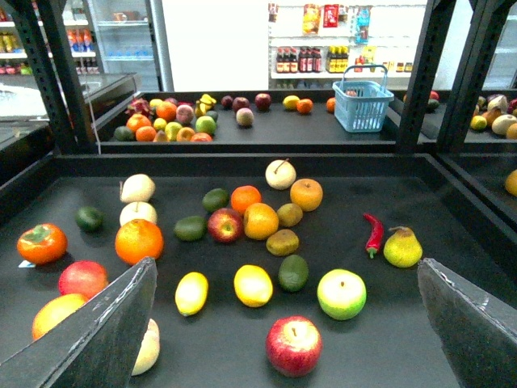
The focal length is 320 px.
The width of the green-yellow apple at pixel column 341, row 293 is 0.083 metres.
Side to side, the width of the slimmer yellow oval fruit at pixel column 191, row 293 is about 0.058 metres.
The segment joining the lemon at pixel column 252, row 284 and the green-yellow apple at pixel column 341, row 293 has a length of 0.153 metres.
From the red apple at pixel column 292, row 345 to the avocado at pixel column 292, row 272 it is 0.170 metres.
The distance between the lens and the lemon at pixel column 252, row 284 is 0.569 metres.
